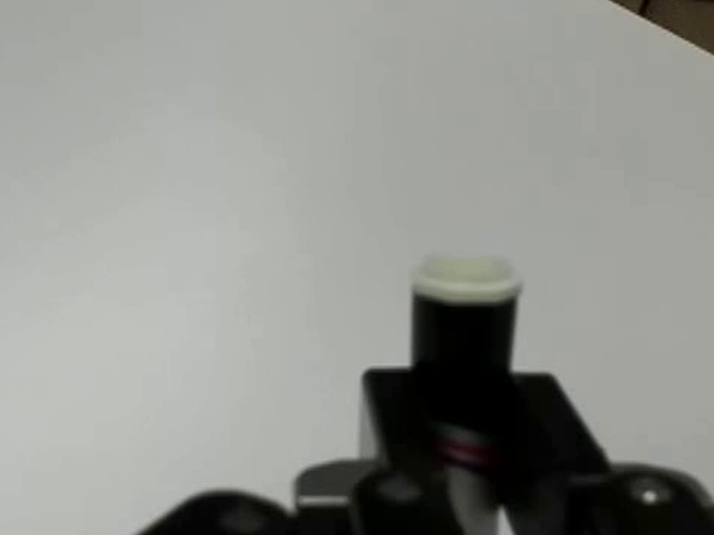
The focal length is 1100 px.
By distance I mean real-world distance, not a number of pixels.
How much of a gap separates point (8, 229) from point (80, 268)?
0.110ft

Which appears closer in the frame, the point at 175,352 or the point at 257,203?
the point at 175,352

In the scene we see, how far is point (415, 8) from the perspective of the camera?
2.067 feet

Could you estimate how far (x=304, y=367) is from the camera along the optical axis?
438 millimetres

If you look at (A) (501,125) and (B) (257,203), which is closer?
(B) (257,203)

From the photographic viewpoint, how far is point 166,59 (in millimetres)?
532

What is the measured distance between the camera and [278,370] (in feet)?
1.42

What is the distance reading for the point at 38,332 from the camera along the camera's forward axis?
1.331ft

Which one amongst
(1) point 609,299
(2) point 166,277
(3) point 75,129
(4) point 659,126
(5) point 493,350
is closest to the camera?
(5) point 493,350

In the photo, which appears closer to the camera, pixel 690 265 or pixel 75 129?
pixel 75 129

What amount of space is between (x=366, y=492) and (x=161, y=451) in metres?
0.28

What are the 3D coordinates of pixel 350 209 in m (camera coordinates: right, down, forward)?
(-0.003, -0.026, 0.506)

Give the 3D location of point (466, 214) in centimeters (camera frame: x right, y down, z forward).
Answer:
(5.1, -2.5, 53.1)

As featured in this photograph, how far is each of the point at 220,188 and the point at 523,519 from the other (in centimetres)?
34.7

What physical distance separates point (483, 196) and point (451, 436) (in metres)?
0.39

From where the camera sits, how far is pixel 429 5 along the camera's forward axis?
2.089 ft

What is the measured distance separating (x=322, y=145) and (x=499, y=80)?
0.432 feet

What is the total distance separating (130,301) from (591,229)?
241 mm

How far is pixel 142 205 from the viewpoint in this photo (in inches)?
18.35

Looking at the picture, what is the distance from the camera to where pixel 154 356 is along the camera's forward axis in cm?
41.7

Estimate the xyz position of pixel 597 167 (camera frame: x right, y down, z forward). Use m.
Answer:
(0.123, -0.051, 0.587)

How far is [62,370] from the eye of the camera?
40.0 centimetres

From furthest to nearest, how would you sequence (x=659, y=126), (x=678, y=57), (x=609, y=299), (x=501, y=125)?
(x=678, y=57), (x=659, y=126), (x=501, y=125), (x=609, y=299)
